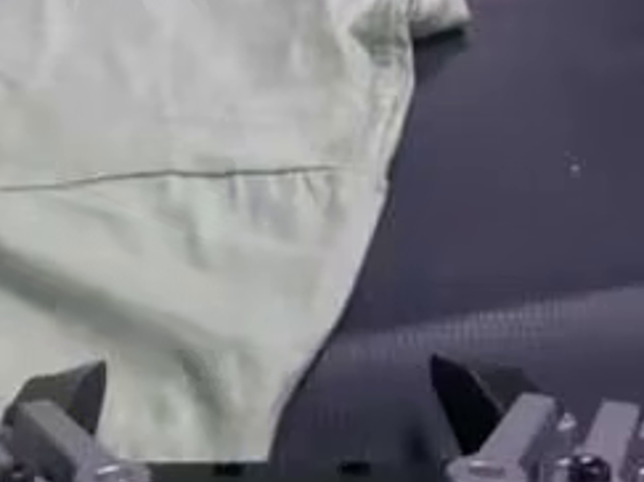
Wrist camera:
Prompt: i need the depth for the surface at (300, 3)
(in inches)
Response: 14.7 inches

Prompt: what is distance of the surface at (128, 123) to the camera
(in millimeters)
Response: 329 millimeters

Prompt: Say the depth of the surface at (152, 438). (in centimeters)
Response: 24.9 centimeters

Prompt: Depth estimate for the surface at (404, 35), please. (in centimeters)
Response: 36.0 centimeters

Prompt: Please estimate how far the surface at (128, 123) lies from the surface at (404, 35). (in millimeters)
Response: 119 millimeters

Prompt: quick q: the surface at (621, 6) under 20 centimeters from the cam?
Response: Nope

